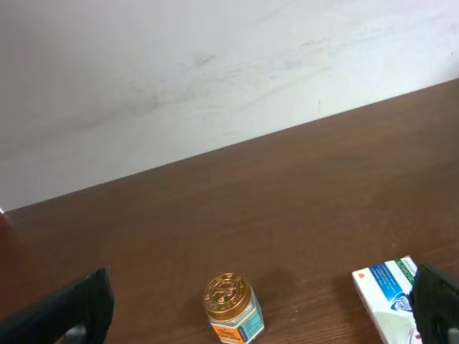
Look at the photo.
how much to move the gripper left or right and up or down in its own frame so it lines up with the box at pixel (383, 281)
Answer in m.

0.095 m right; 0.113 m down.

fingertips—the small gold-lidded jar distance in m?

0.158 m.

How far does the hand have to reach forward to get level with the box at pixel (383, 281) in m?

0.112 m.

